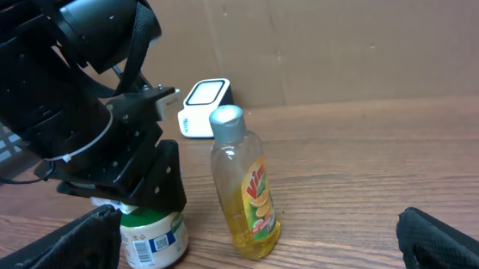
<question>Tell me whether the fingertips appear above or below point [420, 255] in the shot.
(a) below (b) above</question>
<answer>b</answer>
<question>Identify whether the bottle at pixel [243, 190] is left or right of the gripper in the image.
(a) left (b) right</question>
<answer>a</answer>
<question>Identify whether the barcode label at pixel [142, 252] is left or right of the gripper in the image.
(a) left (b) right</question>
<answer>a</answer>
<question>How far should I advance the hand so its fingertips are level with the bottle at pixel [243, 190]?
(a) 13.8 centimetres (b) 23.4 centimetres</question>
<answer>a</answer>
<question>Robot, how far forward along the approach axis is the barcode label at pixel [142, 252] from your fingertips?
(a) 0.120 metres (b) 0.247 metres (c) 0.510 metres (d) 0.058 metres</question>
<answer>a</answer>
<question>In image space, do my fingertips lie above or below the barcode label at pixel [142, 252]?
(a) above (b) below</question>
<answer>a</answer>
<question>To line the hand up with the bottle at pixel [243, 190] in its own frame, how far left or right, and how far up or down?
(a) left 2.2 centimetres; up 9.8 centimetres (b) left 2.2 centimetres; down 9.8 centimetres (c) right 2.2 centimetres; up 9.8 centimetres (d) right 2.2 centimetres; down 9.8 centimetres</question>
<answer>b</answer>
